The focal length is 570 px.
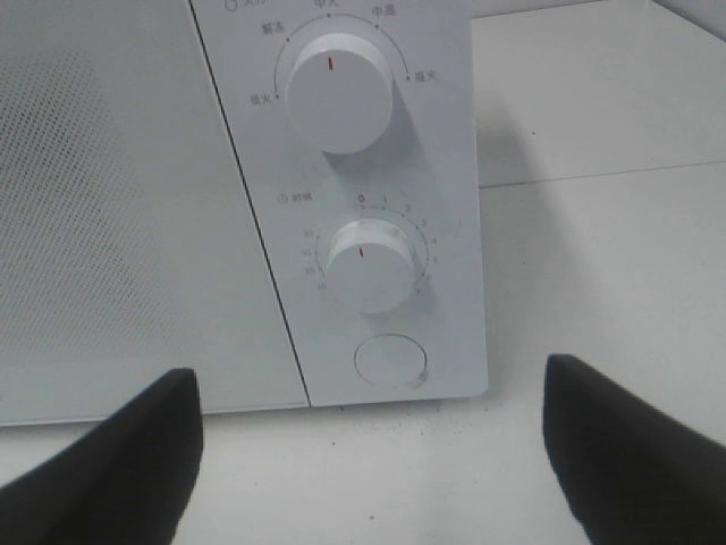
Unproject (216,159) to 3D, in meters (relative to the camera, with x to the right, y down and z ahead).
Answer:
(-0.058, -0.036, 0.223)

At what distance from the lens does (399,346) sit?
271 millimetres

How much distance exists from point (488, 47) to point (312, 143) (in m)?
0.63

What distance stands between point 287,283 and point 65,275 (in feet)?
0.32

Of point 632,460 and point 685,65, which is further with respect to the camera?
point 685,65

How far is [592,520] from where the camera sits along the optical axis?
0.10 m

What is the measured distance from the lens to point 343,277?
23.2cm

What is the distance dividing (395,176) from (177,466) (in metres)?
0.14

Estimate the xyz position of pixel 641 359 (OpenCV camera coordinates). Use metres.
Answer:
(0.150, 0.058, 0.310)

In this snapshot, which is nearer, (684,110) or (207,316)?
(207,316)

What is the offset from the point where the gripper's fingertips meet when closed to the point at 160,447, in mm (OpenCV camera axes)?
(-35, 2, -23)

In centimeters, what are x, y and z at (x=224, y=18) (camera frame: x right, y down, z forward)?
(-4.7, -7.9, 19.4)

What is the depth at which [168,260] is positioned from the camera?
0.819 ft

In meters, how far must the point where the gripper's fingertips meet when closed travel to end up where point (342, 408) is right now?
0.20

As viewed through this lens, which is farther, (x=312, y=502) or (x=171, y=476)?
(x=312, y=502)

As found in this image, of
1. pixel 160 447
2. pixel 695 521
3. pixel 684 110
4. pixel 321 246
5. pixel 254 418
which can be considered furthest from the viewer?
pixel 684 110

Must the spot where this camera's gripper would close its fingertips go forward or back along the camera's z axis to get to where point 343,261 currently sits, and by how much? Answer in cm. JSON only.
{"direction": "forward", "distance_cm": 10.8}

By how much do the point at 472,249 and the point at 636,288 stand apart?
0.17 meters

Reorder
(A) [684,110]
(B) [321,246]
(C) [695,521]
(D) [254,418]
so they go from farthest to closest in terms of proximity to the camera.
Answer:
(A) [684,110] > (D) [254,418] > (B) [321,246] > (C) [695,521]

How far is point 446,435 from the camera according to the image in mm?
289

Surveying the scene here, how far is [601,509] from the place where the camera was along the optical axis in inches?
3.83

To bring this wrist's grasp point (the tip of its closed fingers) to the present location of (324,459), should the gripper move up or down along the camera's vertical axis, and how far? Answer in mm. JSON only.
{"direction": "down", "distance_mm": 72}

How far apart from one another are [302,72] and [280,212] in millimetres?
65

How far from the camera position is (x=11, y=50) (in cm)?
20.0

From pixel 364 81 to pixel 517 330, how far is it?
0.20 meters

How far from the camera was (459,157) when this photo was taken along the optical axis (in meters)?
0.22

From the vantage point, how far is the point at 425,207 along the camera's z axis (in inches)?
9.09
